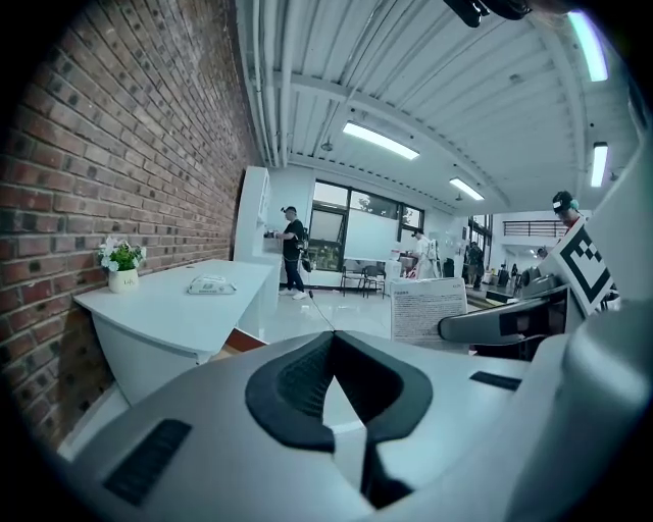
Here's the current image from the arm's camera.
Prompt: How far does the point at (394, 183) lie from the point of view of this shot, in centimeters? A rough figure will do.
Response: 355 cm or so.

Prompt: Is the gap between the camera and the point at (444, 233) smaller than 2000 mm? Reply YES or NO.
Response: NO

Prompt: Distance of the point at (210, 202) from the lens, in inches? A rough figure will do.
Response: Around 42 in.

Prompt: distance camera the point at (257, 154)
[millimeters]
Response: Maybe 2047 mm.

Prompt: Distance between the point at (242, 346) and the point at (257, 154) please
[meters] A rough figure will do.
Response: It comes to 2.64 m.

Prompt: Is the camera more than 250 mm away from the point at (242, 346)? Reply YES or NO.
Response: YES

